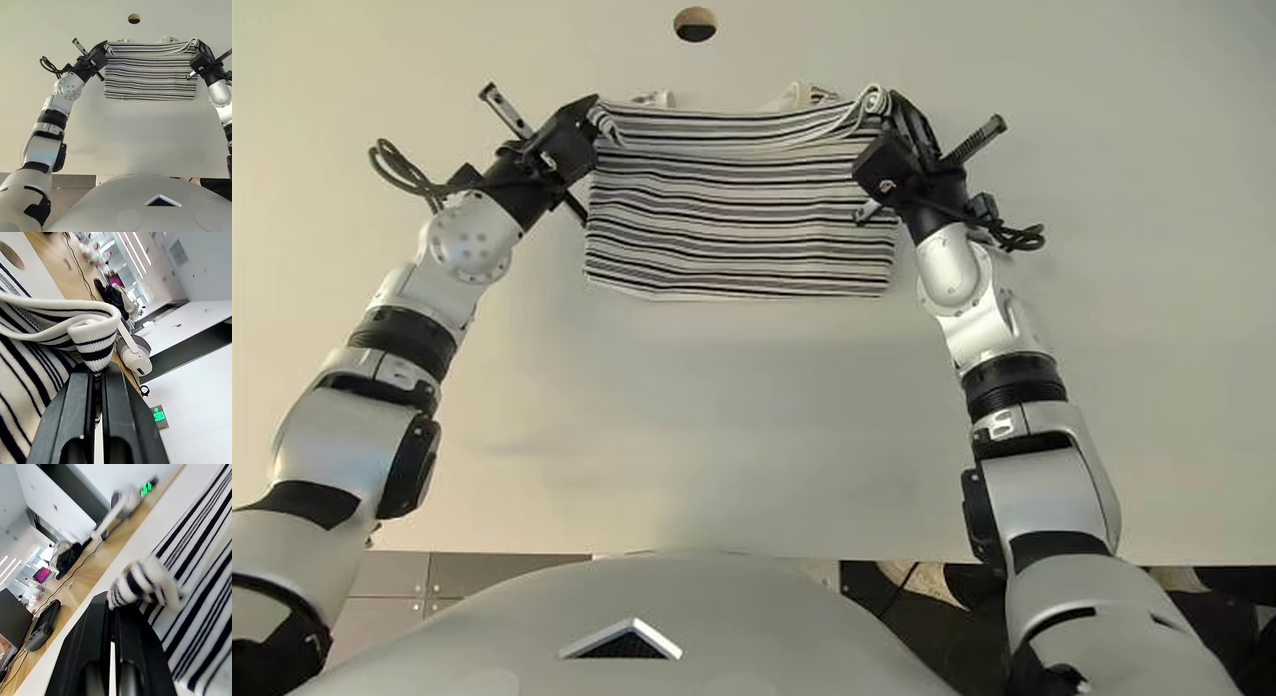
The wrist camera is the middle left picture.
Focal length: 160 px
The T-shirt hem located at [93, 341] — depth in centimetres? Format: JSON -> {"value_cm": 7.2}
The spot at pixel [31, 236] — depth in centimetres? Format: JSON -> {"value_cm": 40.8}
The spot at pixel [29, 263] — depth in centimetres? Format: JSON -> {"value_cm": 30.8}
The spot at pixel [67, 237] — depth in centimetres? Format: JSON -> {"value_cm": 96.3}
